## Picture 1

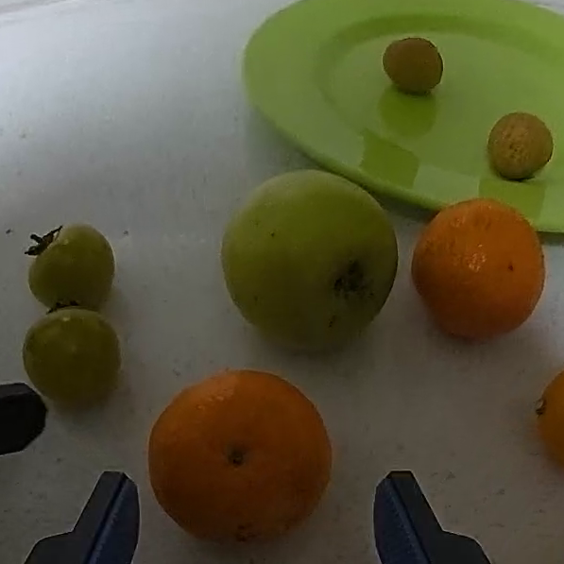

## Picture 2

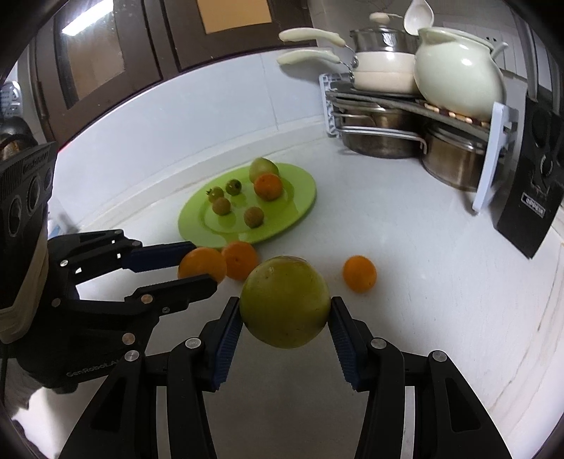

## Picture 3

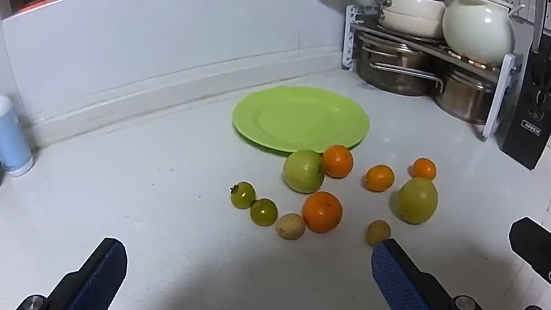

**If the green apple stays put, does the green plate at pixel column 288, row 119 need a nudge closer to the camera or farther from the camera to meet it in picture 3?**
closer

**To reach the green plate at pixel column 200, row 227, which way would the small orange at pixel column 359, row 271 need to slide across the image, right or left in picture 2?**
left

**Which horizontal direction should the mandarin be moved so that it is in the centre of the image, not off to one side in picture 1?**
left

